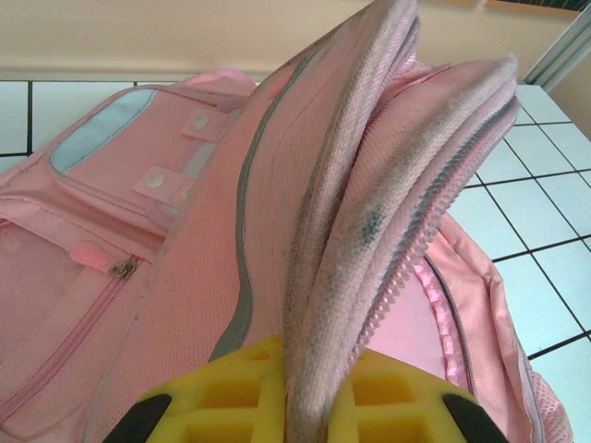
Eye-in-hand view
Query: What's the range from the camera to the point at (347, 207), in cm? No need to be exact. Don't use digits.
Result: Seven centimetres
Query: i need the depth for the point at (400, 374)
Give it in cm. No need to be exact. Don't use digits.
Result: Seven centimetres
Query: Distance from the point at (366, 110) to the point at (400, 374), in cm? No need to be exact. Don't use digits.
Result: Five centimetres
